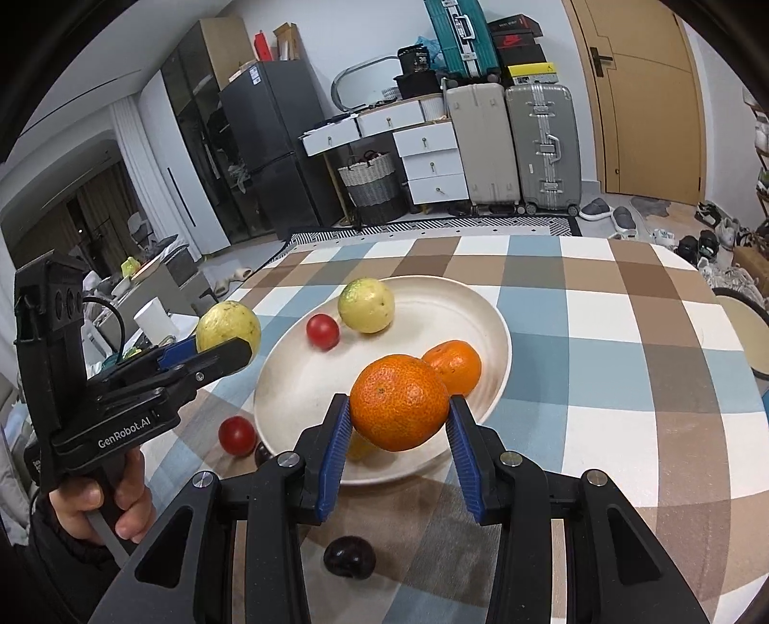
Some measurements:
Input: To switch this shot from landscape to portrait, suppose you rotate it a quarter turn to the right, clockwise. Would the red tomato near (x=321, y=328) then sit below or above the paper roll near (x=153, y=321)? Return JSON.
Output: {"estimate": "below"}
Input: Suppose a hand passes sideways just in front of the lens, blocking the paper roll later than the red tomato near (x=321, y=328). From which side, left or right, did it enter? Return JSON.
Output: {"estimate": "right"}
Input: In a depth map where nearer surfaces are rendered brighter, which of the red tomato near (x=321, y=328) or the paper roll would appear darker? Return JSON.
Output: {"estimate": "the paper roll"}
